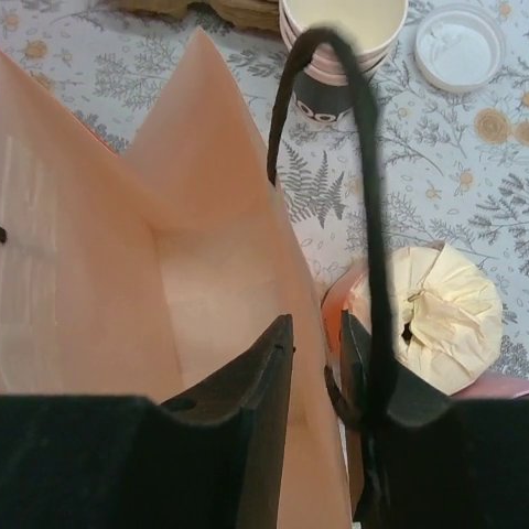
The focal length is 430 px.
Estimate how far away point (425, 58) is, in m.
0.44
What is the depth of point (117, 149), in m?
0.41
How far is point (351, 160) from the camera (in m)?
0.43
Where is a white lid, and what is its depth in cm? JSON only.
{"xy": [460, 43], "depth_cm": 44.8}
